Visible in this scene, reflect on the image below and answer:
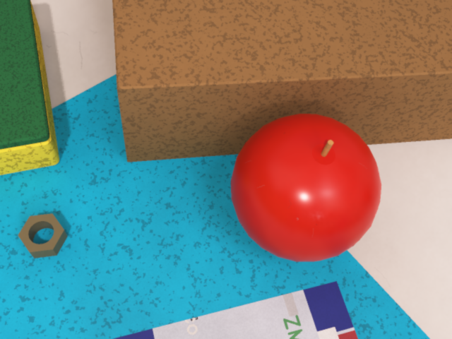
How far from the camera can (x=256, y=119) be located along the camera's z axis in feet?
0.838

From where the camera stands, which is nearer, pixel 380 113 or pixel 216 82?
pixel 216 82

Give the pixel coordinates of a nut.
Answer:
[35,227]

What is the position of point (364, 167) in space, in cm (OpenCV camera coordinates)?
(6.2, -0.1, 21.9)

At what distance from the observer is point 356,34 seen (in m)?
0.247

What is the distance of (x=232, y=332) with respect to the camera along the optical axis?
24.1 centimetres

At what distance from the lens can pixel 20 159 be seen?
0.840ft

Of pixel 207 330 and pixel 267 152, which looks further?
pixel 207 330

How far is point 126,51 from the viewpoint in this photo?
0.741 feet

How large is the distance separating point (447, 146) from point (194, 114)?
171 mm

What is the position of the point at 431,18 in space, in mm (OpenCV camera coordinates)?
(110, -81, 259)

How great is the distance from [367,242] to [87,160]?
0.165 metres

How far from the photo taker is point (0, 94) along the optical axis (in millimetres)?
251

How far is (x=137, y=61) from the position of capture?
8.82 inches

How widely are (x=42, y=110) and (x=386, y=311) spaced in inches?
8.18

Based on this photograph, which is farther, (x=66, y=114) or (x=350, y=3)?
(x=66, y=114)

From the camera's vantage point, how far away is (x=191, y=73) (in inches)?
8.83

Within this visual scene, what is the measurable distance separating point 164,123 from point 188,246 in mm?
66
